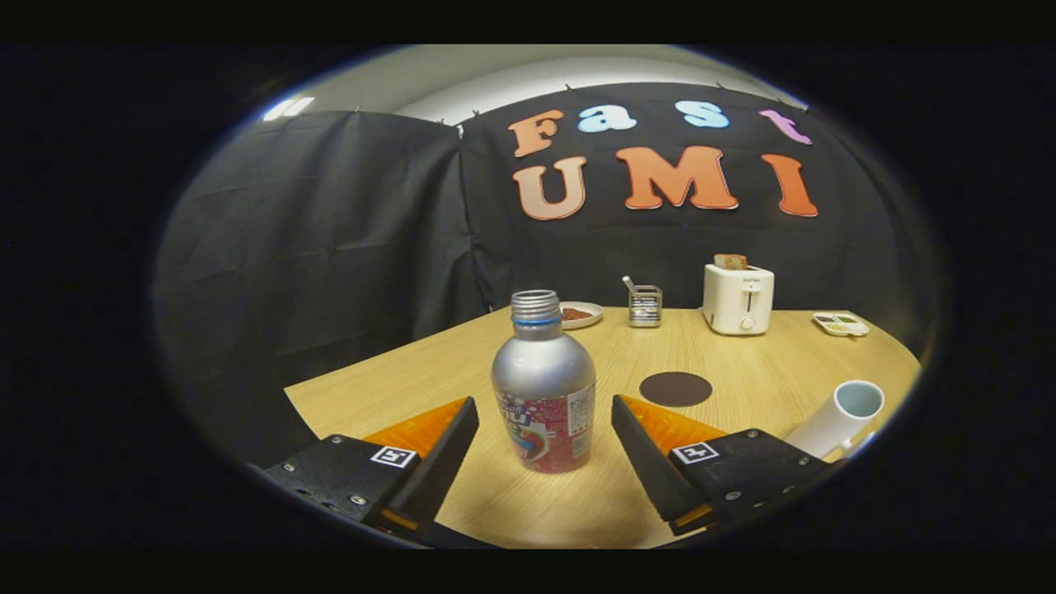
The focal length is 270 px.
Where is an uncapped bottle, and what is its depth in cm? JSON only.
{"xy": [544, 388], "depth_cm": 15.8}
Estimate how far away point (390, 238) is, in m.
0.98
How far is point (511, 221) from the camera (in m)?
1.07
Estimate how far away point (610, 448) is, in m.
0.22
